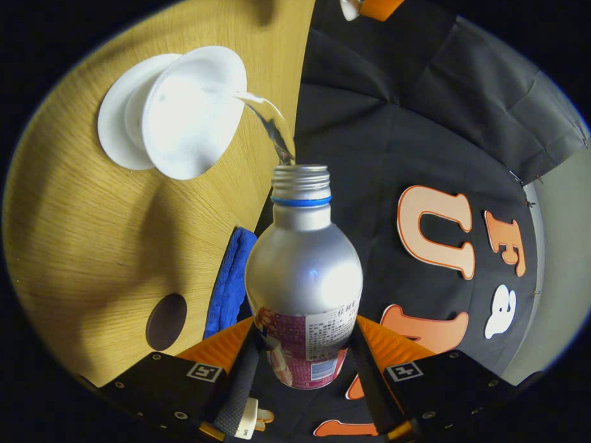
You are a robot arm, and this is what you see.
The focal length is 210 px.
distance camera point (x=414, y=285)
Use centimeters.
Roughly 40.6 cm from the viewpoint.
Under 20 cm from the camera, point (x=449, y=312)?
No.
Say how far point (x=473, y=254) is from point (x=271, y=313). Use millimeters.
It comes to 637 mm.
